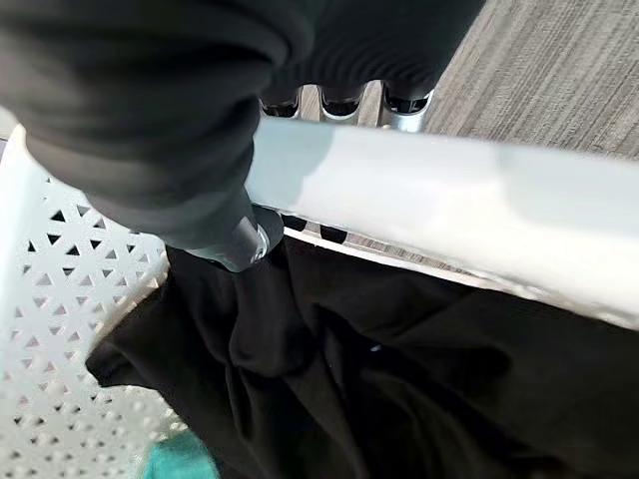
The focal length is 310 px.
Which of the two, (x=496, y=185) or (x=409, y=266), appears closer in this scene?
(x=496, y=185)

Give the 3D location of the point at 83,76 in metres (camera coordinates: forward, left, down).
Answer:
(0.032, 0.022, -0.018)

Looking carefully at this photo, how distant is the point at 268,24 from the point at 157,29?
0.044 ft

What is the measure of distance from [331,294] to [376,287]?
21 mm

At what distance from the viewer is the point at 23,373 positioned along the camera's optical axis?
0.446ft

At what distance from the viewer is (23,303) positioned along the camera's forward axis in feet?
0.404

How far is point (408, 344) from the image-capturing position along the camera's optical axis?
0.474 feet

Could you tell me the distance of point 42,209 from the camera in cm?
11.2

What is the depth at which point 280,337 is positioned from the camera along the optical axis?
15.2 cm

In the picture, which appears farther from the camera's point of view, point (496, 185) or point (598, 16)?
point (598, 16)

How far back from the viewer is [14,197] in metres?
0.110

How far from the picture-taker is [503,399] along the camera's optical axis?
131 mm

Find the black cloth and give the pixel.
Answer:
[379, 398]

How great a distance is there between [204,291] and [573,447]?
0.174 m

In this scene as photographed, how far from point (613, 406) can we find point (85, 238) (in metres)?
0.215

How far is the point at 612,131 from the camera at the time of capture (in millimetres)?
513

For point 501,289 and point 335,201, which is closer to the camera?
point 335,201

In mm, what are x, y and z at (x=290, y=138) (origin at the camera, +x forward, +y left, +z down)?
(79, 4, -29)
